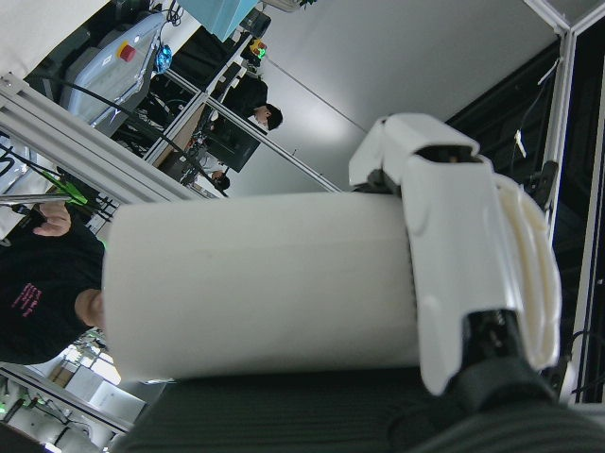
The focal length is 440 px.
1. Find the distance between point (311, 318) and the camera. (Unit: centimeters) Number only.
10.9
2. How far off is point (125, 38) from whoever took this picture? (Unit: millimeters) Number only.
797
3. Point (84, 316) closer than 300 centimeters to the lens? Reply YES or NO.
YES.
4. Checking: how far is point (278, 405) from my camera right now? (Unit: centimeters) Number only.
10.7
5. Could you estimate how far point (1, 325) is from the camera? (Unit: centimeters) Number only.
123.3
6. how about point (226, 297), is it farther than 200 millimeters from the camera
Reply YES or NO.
NO.
